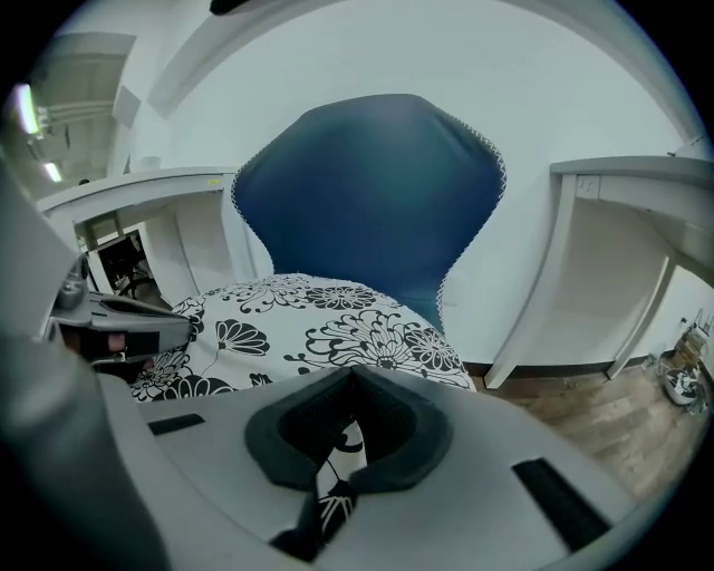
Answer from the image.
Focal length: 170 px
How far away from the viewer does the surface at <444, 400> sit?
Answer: 0.06m
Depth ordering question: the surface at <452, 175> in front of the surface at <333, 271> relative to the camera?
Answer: yes
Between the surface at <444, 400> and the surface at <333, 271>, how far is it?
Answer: 0.24m
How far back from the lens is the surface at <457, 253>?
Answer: 0.22m
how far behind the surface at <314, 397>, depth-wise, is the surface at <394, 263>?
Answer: 0.18m
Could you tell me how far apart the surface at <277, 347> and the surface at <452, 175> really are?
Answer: 0.27m
